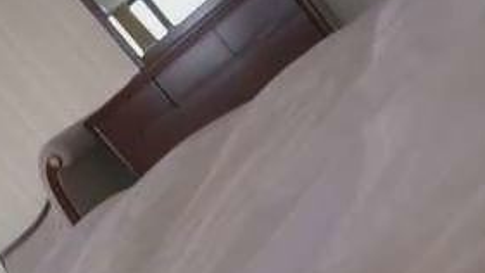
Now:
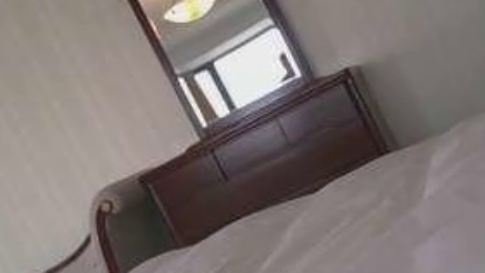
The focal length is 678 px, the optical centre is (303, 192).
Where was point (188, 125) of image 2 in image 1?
[124, 57]
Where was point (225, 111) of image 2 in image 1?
[163, 35]
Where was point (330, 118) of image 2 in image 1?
[270, 16]
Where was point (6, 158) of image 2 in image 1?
out of view
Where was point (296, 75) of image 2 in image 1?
out of view
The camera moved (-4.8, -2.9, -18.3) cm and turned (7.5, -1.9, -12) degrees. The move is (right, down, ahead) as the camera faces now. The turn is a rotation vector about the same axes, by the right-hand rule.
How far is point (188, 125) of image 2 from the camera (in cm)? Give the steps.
In image 1: (124, 57)
Lens distortion: small
With the camera's turn undone = (124, 57) rotated by (-7.5, 1.9, 12) degrees = (173, 117)
Disparity in x = 173 - 188 = -15 px
Pixels from centre = 173 - 303 = -130 px
Depth = (focal length * move right - pixels from centre * move ahead) / disparity = (678 * (-4.8) - (-130) * (-18.3)) / (-15) = (-3254.4 - 2379) / (-15) = -5633.4 / (-15) = 375.6 cm
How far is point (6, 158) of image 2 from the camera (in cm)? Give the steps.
In image 1: out of view, so can't triangulate
Depth ≈ 389.4 cm
